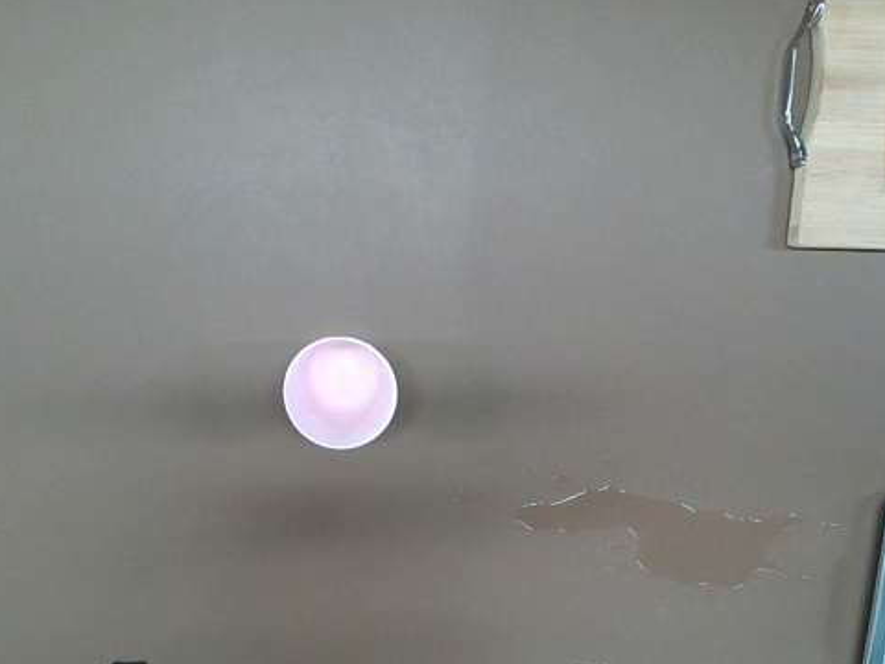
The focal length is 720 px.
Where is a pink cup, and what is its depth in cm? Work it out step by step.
Location: (340, 384)
Edges: (284, 393), (397, 393)
Apparent size = 397 - 284 = 113 px
True size ≈ 8.3 cm
Depth = focal length · true size / apparent size = 720 · 8.3 / 113 = 52.9 cm
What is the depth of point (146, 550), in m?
0.578
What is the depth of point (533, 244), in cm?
54.7
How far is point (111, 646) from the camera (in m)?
0.594
